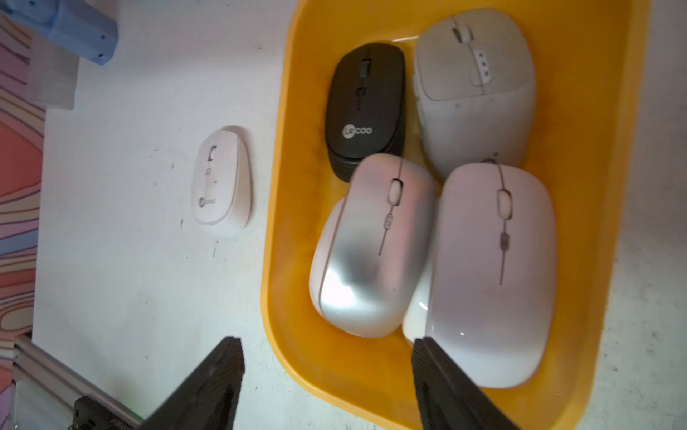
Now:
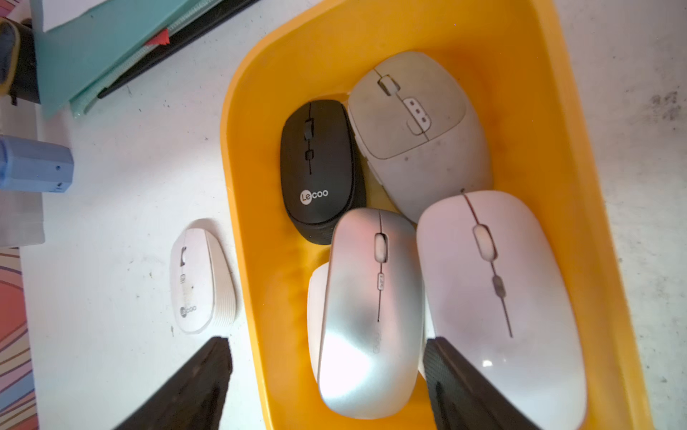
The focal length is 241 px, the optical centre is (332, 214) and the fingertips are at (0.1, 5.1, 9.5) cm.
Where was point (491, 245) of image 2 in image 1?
[509, 208]
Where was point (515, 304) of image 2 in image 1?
[512, 260]
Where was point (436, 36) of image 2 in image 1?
[523, 5]
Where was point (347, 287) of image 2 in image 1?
[357, 219]
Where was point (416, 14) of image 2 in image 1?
out of view
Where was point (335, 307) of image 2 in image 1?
[342, 234]
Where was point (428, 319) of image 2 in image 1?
[431, 262]
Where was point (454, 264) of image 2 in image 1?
[470, 216]
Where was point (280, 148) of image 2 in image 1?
[333, 79]
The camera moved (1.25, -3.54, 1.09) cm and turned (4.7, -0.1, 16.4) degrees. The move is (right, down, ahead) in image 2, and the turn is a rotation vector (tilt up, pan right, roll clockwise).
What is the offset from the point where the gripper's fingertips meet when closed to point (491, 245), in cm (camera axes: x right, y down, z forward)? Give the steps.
In image 1: (509, 208)
Lens distortion: small
Without the rotation = (509, 208) rotated by (-4.7, 0.1, -16.4) degrees = (502, 178)
Parallax in y = 178 - 245 = -67 px
Pixels from centre = 178 - 214 = -36 px
Depth = (focal length × move down - pixels from centre × move ahead) / parallax = (241 × (-3.54) - (-36) × 1.09) / (-67) = (-853.14 - (-39.24)) / (-67) = -813.9 / (-67) = 12.1 cm
Right of the camera ≈ 8.0 cm
Down from the camera ≈ 1.4 cm
Offset = (right, down, depth) - fingertips = (8.0, 1.4, 12.1) - (0.1, 5.1, 9.5) = (7.9, -3.7, 2.6) cm
Between the fingers? no
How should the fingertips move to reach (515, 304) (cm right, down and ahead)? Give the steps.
In image 1: (512, 260)
Lens distortion: small
Without the rotation = (512, 260) rotated by (-4.7, 0.1, -16.4) degrees = (523, 227)
Parallax in y = 227 - 304 = -77 px
Pixels from centre = 227 - 214 = 13 px
Depth = (focal length × move down - pixels from centre × move ahead) / parallax = (241 × (-3.54) - 13 × 1.09) / (-77) = (-853.14 - 14.17) / (-77) = -867.31 / (-77) = 11.3 cm
Right of the camera ≈ 8.6 cm
Down from the camera ≈ 3.9 cm
Offset = (right, down, depth) - fingertips = (8.6, 3.9, 11.3) - (0.1, 5.1, 9.5) = (8.5, -1.2, 1.8) cm
Between the fingers? no
